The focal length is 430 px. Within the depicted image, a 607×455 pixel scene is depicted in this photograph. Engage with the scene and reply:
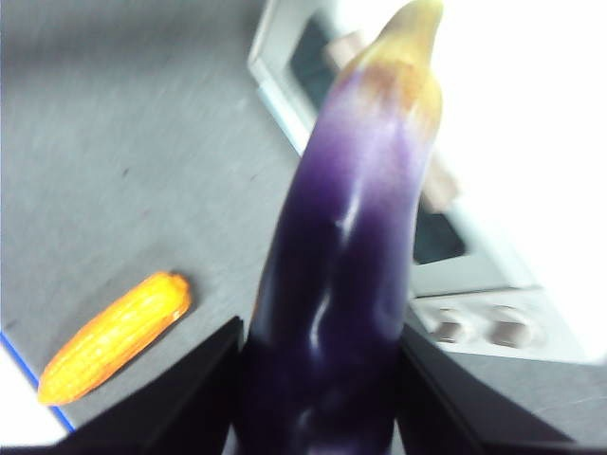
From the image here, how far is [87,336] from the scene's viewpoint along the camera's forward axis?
33.3 cm

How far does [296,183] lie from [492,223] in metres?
0.21

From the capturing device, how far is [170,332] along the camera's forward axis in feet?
1.27

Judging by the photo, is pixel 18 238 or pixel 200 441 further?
pixel 18 238

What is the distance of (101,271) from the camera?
0.38 meters

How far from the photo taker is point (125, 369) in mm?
370

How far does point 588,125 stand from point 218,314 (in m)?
0.33

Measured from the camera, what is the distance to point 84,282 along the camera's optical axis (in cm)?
37.3

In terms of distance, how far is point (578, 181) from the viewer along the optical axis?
0.934 feet

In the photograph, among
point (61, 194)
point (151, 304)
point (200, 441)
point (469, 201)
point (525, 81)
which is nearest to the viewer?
point (200, 441)

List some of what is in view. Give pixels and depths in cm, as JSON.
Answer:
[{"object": "table", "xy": [114, 171], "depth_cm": 40.0}, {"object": "corn cob", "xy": [114, 336], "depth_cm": 33.5}, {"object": "eggplant", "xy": [350, 237], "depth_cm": 10.0}, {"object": "oven", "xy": [455, 276], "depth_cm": 35.7}]

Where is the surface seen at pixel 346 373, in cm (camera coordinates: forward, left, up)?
(9.6, -0.8, -3.3)

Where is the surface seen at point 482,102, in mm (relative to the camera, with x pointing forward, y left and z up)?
(276, -110, 79)

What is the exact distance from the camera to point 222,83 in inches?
17.74

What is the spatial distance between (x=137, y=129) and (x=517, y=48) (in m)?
0.33

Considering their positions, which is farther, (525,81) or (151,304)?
(151,304)

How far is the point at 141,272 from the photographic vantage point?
0.39 metres
